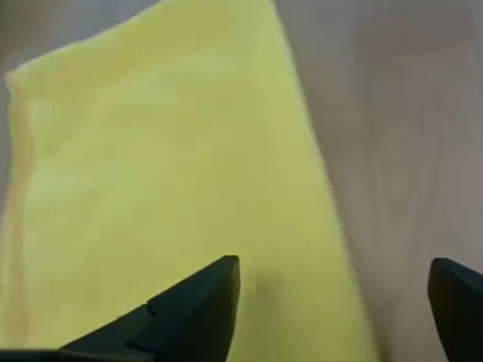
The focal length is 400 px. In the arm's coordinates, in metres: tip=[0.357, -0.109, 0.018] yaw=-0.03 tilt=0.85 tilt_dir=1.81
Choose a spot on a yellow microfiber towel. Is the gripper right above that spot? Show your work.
Yellow microfiber towel: pixel (168, 175)
Going straight down, the gripper lands at: (350, 297)
Offset right in the image ≈ -0.071 m
Offset up in the image ≈ 0.053 m
Image right, in the arm's axes = (cos(yaw), sin(yaw)) = (cos(-0.03), sin(-0.03)) = (1.000, -0.030)
Image up, in the arm's axes = (-sin(yaw), cos(yaw)) = (0.030, 1.000)
Move = offset right * image right + offset up * image up = -0.071 * (1.000, -0.030) + 0.053 * (0.030, 1.000) = (-0.069, 0.055) m
Target = tip + move = (0.357, -0.109) + (-0.069, 0.055) = (0.288, -0.054) m
Distance to move = sqrt((-0.069)^2 + 0.055^2) = 0.088 m
Lined up (within 0.02 m)? 0.088 >= 0.02, so no
